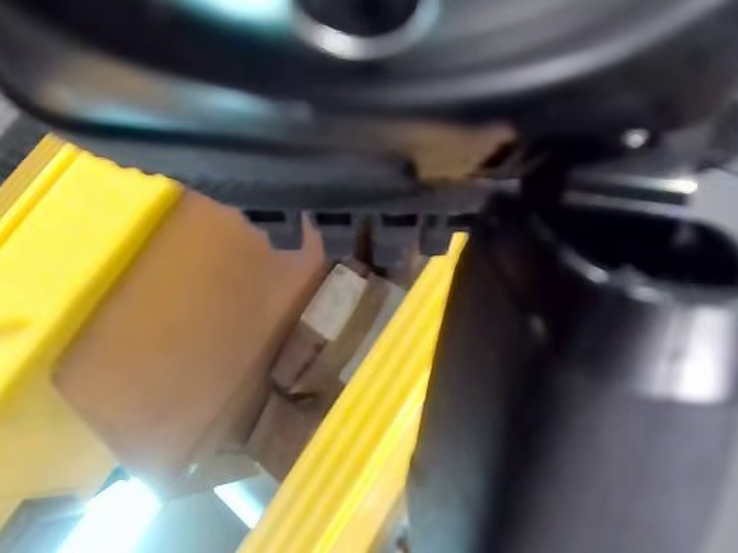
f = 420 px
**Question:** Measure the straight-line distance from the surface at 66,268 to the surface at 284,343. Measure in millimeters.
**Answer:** approx. 334 millimeters

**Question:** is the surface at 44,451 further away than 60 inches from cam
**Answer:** no

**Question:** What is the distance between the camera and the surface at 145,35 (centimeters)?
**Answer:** approx. 4.3 centimeters

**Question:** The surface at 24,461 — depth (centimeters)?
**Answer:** approx. 69.0 centimeters

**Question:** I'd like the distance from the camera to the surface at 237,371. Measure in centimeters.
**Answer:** approx. 53.0 centimeters

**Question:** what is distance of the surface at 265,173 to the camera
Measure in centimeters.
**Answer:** approx. 6.3 centimeters

